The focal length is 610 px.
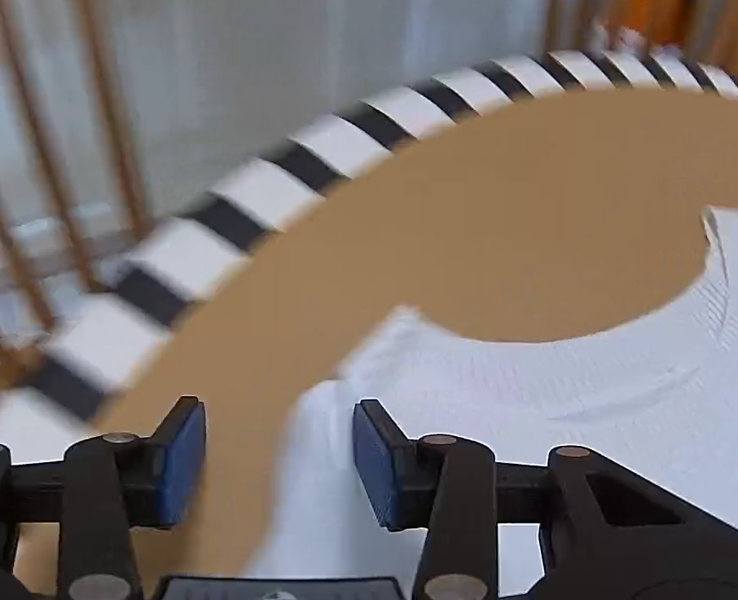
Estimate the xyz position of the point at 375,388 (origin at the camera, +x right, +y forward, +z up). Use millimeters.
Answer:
(2, 180, -26)

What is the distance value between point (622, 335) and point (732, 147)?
0.584ft

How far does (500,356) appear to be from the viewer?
7.66 inches

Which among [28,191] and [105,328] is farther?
[28,191]

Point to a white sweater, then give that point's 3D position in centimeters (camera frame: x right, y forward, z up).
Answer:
(560, 401), at (6.2, 18.7, -3.3)

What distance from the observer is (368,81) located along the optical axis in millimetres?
1045

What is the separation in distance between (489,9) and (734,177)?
0.92 m

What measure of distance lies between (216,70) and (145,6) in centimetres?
16.5

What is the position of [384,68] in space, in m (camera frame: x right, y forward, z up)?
(0.035, 1.041, 0.414)

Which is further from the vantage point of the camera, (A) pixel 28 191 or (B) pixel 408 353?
(A) pixel 28 191

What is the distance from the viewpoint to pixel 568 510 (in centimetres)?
8.0

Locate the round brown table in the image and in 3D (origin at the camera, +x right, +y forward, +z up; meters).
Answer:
(478, 205), at (0.043, 0.234, 0.036)

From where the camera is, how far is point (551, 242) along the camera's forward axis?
0.23 metres

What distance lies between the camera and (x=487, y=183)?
242 mm

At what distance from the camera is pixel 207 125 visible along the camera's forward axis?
94.0 centimetres

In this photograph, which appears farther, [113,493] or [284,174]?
[284,174]

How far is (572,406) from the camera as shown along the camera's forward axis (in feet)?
0.61

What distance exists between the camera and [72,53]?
702 millimetres

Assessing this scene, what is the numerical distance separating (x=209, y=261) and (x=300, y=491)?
3.38 inches
